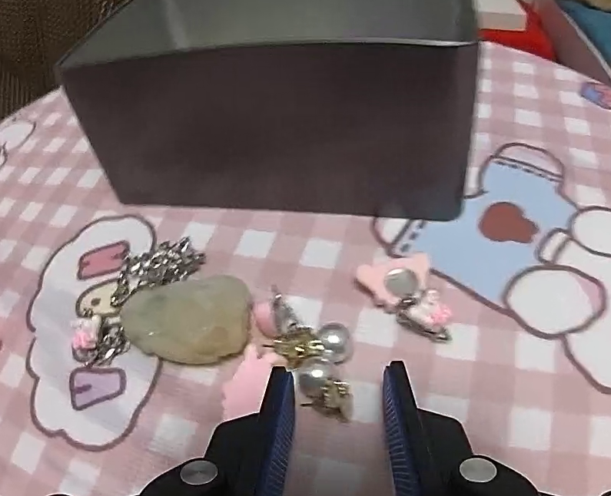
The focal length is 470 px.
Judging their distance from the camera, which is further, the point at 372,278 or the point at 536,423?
the point at 372,278

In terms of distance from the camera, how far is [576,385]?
11.9 centimetres

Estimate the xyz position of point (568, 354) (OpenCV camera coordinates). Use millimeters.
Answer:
(79, 32, 125)

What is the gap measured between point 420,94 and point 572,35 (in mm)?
1129

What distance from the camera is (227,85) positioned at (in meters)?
0.14

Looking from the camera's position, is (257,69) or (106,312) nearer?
(257,69)

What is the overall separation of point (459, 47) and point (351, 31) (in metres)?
0.11

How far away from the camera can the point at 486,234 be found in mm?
159

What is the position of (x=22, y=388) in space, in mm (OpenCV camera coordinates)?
(-102, 48, 143)

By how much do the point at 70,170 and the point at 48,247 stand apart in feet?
0.17

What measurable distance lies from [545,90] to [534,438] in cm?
17.9

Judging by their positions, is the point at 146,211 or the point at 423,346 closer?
the point at 423,346

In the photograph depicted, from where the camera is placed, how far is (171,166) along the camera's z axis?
172 millimetres

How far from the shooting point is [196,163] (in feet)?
0.56

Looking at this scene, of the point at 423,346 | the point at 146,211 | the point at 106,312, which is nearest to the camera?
the point at 423,346

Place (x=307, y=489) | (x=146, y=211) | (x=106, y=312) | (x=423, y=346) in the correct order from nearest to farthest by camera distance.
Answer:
1. (x=307, y=489)
2. (x=423, y=346)
3. (x=106, y=312)
4. (x=146, y=211)

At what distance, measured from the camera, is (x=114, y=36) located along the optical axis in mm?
176

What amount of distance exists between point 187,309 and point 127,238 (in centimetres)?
5.7

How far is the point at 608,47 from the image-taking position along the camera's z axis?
0.81 m

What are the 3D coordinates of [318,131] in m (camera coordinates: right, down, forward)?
(0.004, -0.037, 0.147)

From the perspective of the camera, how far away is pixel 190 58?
5.25 inches

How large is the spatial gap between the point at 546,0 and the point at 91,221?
1.37m

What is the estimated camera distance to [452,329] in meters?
0.14
